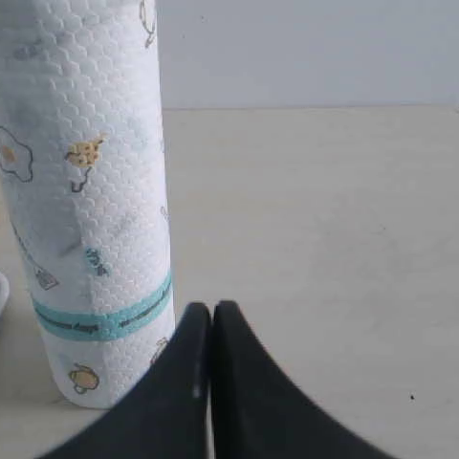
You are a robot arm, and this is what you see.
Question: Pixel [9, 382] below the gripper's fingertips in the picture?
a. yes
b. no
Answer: a. yes

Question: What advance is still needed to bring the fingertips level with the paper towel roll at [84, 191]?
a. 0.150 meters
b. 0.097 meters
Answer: b. 0.097 meters

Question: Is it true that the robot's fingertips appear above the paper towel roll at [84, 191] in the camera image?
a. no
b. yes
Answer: a. no

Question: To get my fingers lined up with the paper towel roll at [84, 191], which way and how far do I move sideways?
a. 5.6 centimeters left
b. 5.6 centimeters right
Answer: a. 5.6 centimeters left

